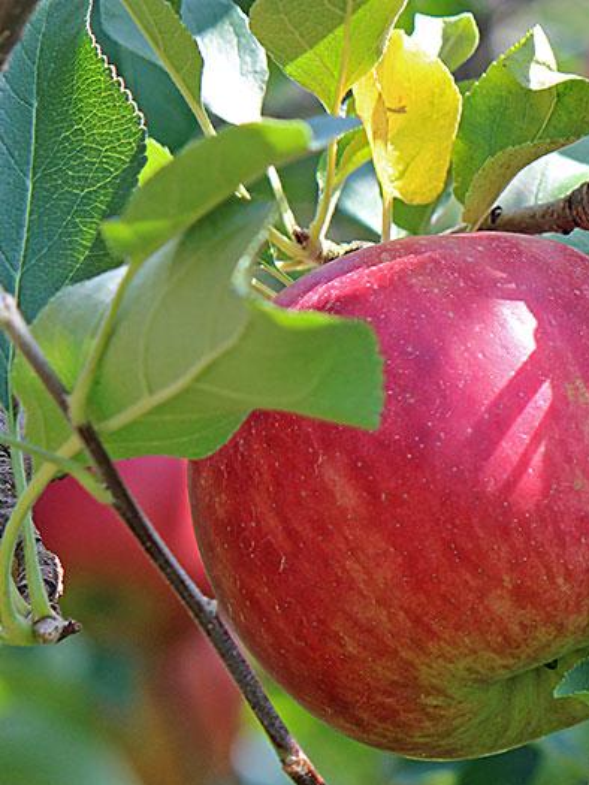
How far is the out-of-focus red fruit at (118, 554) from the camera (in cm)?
94.7
